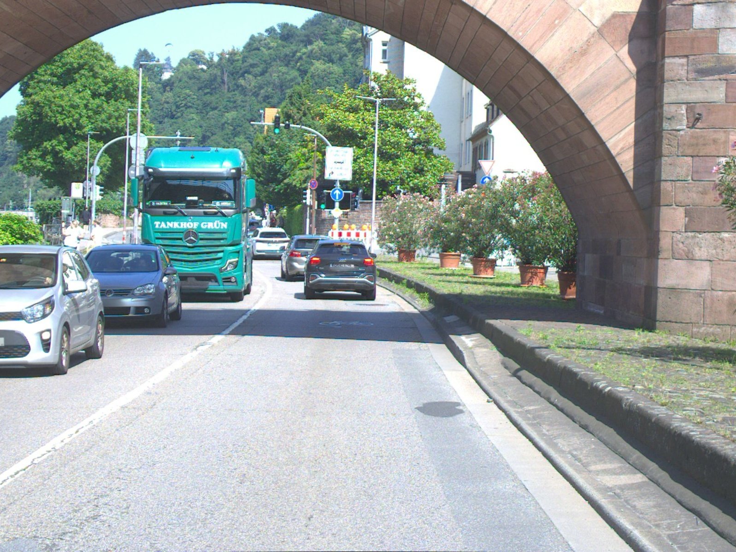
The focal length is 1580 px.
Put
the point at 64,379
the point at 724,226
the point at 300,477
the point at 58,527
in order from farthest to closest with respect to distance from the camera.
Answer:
the point at 724,226 > the point at 64,379 > the point at 300,477 > the point at 58,527

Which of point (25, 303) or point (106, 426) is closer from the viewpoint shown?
point (106, 426)

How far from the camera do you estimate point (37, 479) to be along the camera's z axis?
32.5 ft

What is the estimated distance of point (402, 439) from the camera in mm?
12468

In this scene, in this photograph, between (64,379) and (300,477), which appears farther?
(64,379)

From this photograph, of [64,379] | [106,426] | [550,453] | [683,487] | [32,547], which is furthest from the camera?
[64,379]

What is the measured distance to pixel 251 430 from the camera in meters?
12.8

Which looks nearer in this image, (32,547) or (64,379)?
(32,547)

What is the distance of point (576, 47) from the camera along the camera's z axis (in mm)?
20623

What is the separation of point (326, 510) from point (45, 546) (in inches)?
71.2

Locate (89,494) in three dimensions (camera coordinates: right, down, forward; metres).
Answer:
(-1.67, 1.30, 9.43)

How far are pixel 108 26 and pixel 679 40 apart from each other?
430 inches

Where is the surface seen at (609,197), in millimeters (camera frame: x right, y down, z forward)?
(3656, -1185, 23860)

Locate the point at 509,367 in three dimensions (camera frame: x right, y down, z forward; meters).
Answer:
(1.70, 1.08, 18.88)

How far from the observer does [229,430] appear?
12762 mm

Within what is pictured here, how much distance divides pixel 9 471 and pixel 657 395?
16.0ft

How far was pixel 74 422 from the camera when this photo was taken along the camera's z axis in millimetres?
13164

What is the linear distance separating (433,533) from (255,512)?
1.23 meters

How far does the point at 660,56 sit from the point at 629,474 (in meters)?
11.4

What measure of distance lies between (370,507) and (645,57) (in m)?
12.6

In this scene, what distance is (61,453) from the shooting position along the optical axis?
1121cm

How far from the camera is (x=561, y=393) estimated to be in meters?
14.8

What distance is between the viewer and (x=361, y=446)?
1196 centimetres
